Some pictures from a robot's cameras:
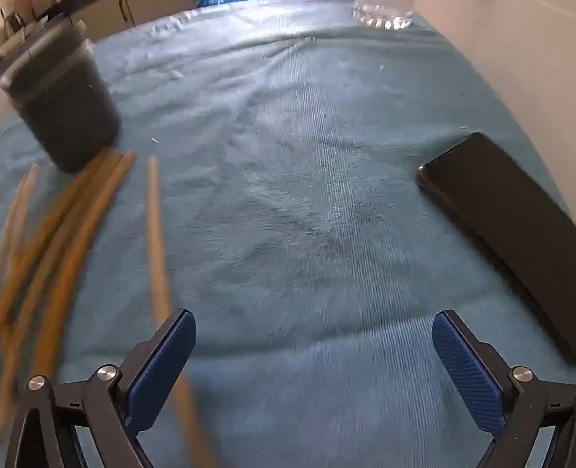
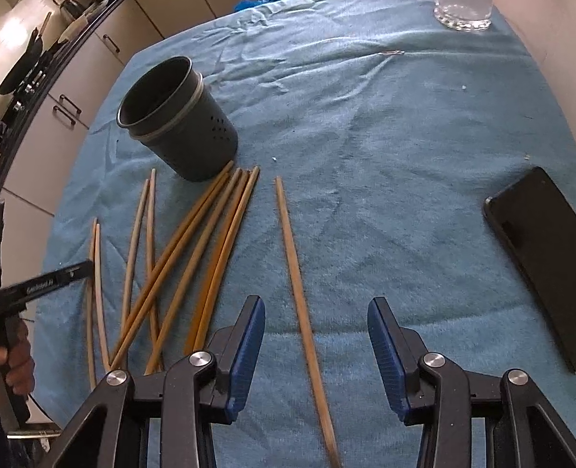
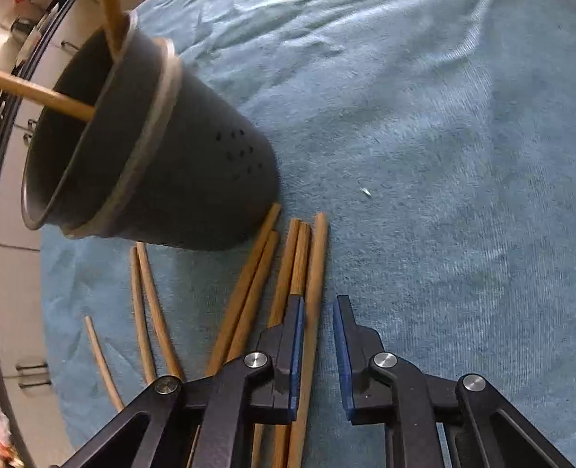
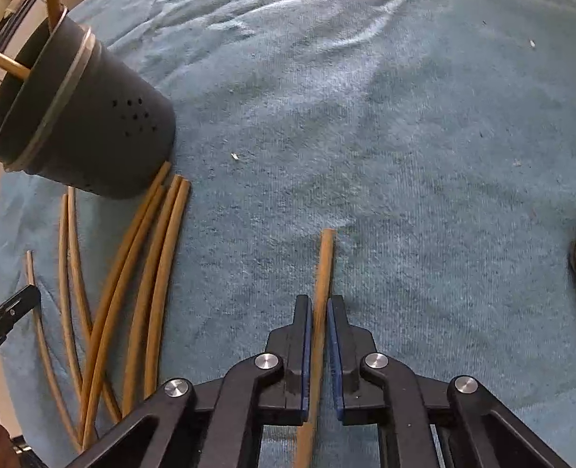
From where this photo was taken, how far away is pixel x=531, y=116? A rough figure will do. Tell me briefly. Around 4 inches.
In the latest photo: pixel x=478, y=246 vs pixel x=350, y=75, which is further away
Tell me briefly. My answer is pixel x=350, y=75.
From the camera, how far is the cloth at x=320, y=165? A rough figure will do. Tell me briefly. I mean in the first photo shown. The camera is 7 inches from the cloth at x=320, y=165.
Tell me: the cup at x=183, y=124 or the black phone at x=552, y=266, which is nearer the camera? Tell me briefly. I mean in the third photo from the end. The black phone.
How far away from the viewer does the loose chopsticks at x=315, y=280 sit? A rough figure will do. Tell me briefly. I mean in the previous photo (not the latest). About 5 inches from the camera.
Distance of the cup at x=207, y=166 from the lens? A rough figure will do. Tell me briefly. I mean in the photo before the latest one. It's 4 inches away.
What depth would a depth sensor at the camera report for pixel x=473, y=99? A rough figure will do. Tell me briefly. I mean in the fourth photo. It's 5 inches away.
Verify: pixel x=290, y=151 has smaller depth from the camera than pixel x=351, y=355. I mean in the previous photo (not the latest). No.
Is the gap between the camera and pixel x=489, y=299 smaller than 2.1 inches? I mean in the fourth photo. No.
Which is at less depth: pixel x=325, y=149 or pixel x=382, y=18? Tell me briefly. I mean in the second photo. Pixel x=325, y=149, I think.
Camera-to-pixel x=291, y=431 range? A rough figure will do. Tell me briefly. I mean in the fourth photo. Approximately 5 inches.
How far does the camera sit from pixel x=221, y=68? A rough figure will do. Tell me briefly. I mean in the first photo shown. That's 10 inches.
